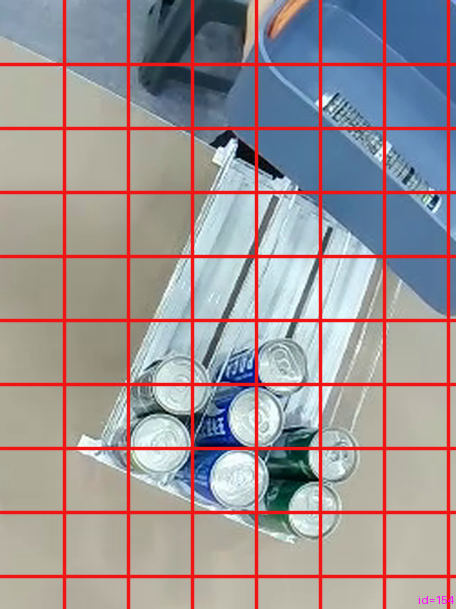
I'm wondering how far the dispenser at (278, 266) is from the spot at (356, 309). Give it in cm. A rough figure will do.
11 centimetres
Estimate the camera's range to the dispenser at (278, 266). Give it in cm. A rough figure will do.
74 centimetres
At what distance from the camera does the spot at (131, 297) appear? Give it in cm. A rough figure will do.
69 centimetres
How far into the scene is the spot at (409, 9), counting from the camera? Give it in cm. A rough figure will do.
51 centimetres
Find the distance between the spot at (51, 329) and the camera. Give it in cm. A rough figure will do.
65 centimetres
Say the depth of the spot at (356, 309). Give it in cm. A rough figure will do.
76 centimetres
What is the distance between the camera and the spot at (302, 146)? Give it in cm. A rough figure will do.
46 centimetres
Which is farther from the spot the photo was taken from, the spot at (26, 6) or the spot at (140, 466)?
the spot at (26, 6)
